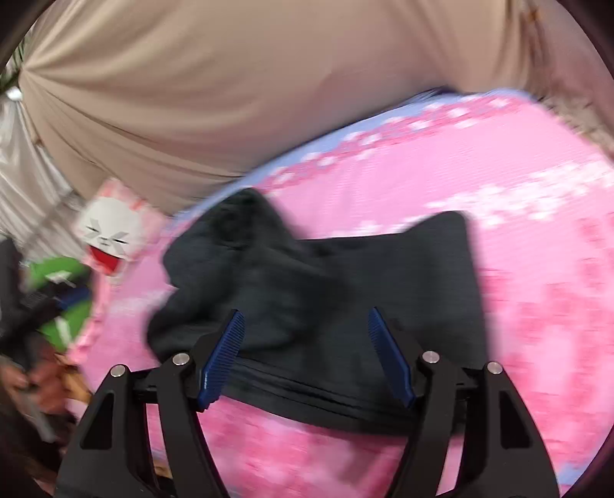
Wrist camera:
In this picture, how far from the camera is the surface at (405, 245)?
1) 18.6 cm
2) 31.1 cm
1)
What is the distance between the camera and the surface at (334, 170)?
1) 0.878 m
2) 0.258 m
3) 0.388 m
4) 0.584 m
3)
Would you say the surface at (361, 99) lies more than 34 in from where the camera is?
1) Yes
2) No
2)
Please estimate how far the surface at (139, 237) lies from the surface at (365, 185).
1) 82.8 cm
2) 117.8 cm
1)
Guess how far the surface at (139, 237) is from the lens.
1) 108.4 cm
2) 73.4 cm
2)
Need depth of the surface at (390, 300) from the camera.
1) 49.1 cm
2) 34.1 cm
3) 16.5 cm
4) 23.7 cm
3)
